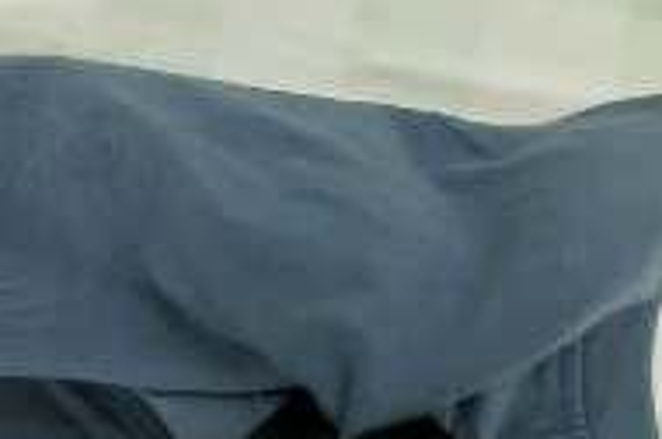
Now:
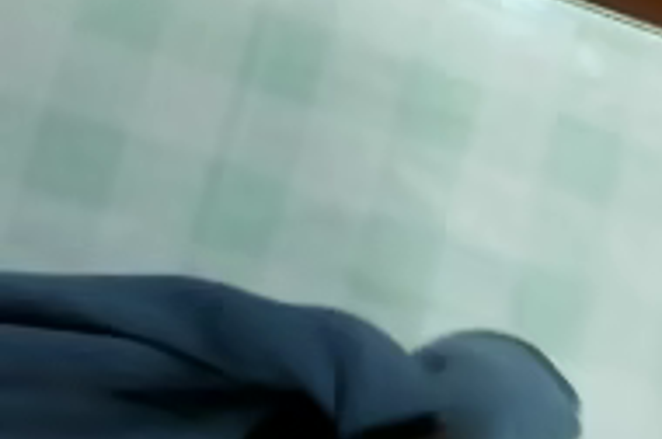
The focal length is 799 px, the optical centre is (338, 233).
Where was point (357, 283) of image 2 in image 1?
[652, 12]
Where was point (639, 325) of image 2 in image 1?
out of view
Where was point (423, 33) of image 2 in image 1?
out of view
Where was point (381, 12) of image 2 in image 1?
out of view
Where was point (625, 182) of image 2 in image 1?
out of view
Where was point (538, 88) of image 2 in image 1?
out of view
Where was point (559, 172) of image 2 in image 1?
out of view
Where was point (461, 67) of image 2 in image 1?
out of view
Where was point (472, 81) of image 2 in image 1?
out of view
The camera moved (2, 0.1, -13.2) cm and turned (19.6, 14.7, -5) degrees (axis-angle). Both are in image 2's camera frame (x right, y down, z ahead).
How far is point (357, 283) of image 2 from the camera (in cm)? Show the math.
In image 1: (652, 12)
Lens distortion: small
Corrected for the turn = (652, 12) rotated by (-19.6, -14.7, 5) degrees = (431, 314)
Shift in x = 431 − 357 = 74 px
Pixels from centre = 431 − 338 = 93 px
Depth = (focal length × move right − pixels from centre × move ahead) / shift = (799 × 2 − 93 × (-13.2)) / 74 = (1598 − (-1227.6)) / 74 = 2825.6 / 74 = 38.2 cm
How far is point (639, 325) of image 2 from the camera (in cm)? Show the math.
In image 1: out of view, so can't triangulate
Depth by eye ≈ 39.6 cm
